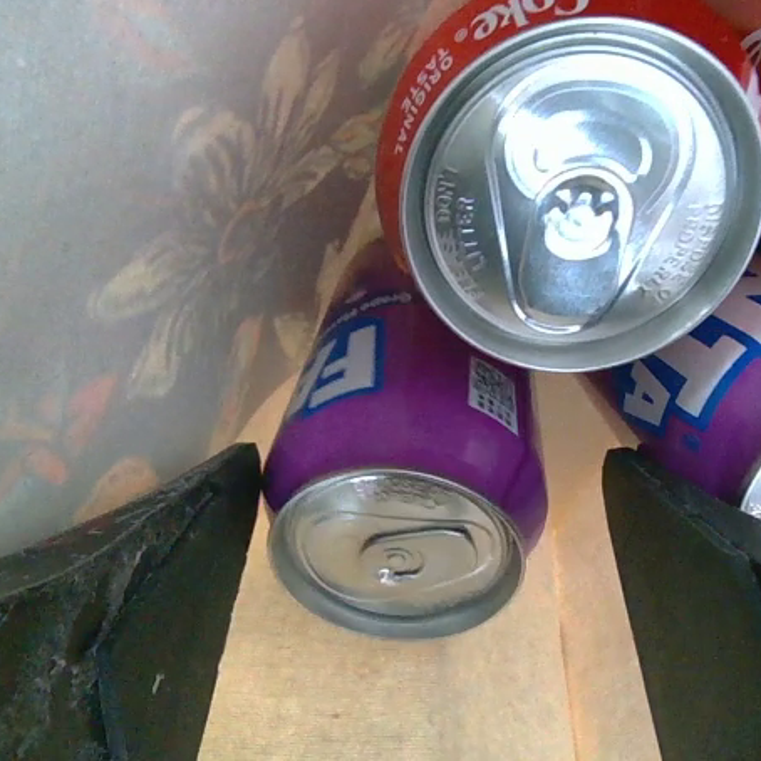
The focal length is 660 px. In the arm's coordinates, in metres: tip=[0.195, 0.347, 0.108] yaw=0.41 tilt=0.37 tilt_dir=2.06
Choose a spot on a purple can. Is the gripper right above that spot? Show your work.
Purple can: at (419, 418)
Spot straight below the gripper: (434, 453)
Error right in the image ≈ -0.003 m
Error up in the image ≈ 0.022 m
Image right, in the arm's axes = (cos(yaw), sin(yaw)) = (cos(0.41), sin(0.41)) = (0.917, 0.399)
Image up, in the arm's axes = (-sin(yaw), cos(yaw)) = (-0.399, 0.917)
Move = error right * image right + error up * image up = -0.003 * (0.917, 0.399) + 0.022 * (-0.399, 0.917) = (-0.012, 0.019) m
New position = tip + move = (0.195, 0.347) + (-0.012, 0.019) = (0.183, 0.366) m
Length of the move = sqrt((-0.012)^2 + 0.019^2) = 0.022 m
Lined up (within 0.02 m)? 0.022 >= 0.02, so no
